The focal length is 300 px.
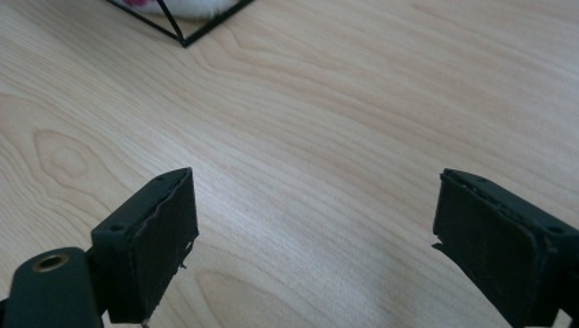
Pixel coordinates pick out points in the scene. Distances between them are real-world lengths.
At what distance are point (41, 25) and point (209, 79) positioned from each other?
5.77 inches

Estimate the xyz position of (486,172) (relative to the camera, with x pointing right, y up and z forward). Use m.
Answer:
(0.096, -0.004, 0.142)

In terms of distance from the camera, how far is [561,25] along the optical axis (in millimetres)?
196

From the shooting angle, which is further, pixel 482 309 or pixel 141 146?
pixel 141 146

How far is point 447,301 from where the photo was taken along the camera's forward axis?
0.12 metres

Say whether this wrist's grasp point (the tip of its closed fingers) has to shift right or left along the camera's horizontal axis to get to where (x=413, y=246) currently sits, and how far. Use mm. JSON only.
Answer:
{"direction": "right", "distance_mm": 44}

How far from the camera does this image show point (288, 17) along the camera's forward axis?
0.21 metres

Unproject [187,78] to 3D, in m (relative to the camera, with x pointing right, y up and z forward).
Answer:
(-0.062, 0.052, 0.180)

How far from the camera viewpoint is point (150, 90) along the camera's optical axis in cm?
17.5

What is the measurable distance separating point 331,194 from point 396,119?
0.06m

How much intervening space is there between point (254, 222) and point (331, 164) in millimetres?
46

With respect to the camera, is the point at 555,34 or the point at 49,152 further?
the point at 555,34

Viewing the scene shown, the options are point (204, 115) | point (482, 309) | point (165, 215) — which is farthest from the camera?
point (204, 115)

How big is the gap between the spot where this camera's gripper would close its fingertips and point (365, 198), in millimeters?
38

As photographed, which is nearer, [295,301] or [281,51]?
[295,301]

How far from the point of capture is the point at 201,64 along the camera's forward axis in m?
0.19

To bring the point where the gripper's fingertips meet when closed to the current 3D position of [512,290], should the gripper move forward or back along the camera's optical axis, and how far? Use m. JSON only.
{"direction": "back", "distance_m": 0.047}

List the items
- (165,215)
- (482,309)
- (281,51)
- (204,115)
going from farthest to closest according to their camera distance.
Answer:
1. (281,51)
2. (204,115)
3. (482,309)
4. (165,215)

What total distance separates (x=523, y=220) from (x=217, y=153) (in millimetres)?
125

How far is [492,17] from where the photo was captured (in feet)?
0.67

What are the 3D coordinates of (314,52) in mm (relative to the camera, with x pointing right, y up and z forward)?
(16, 71, 189)

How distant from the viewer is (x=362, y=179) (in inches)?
5.60

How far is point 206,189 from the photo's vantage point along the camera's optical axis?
14.2 centimetres

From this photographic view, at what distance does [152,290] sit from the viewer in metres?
0.07

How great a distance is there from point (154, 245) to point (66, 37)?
0.21 meters

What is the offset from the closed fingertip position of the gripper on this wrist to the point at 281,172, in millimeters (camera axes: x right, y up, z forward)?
(-12, 2, 33)

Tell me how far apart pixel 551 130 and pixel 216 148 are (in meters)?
0.17
